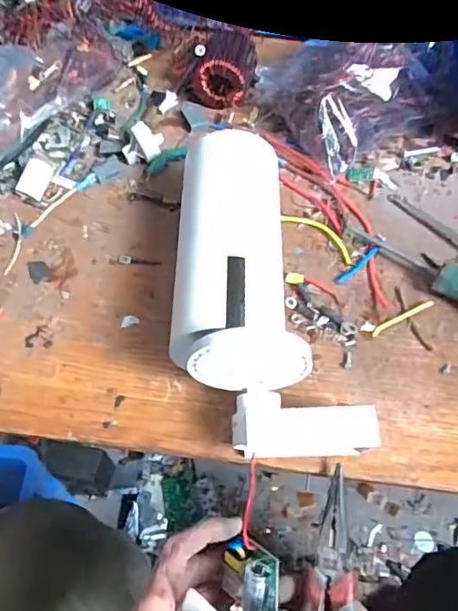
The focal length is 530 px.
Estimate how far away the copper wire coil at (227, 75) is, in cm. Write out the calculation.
Edges: (222, 30), (222, 109)
Physical size ≈ 8.0 cm
Size in the image = 109 - 30 = 79 px
Depth = focal length * physical size / size in the image = 530 * 8.0 / 79 = 53.7 cm
